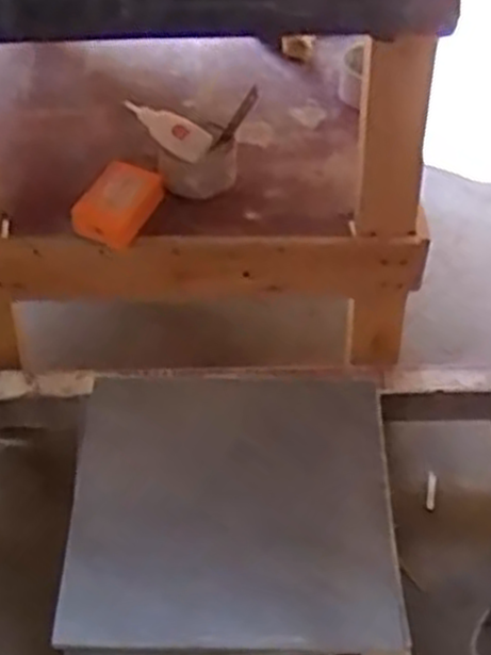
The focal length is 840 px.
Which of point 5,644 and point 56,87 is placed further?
point 56,87

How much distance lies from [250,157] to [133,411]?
1.016 feet

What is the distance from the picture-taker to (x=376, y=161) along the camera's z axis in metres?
0.82

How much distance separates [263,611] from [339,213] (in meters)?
0.42

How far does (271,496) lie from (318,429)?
9.5cm

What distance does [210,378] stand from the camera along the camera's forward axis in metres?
0.91

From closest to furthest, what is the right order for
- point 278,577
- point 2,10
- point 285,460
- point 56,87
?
1. point 2,10
2. point 278,577
3. point 285,460
4. point 56,87

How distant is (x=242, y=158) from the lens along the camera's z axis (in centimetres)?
94.8

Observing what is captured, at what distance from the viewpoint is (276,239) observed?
0.90m

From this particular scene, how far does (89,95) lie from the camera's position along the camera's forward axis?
3.391ft

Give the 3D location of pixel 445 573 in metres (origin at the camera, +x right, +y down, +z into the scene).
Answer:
(0.235, 0.289, 0.967)

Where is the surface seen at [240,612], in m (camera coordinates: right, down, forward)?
(-0.005, 0.257, 0.737)

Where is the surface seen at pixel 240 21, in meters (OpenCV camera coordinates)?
(-0.004, -0.244, 0.712)

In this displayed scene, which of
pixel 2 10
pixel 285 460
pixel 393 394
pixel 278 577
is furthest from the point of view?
pixel 393 394

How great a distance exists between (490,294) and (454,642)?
575 millimetres

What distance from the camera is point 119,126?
100.0 cm

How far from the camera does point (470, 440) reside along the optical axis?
1.04 m

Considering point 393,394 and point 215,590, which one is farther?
point 393,394

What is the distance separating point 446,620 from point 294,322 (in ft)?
1.96

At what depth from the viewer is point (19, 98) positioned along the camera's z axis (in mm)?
1009

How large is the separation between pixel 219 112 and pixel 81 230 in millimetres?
273

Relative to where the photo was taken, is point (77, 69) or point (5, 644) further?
point (77, 69)

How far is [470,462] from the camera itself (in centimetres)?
103.4
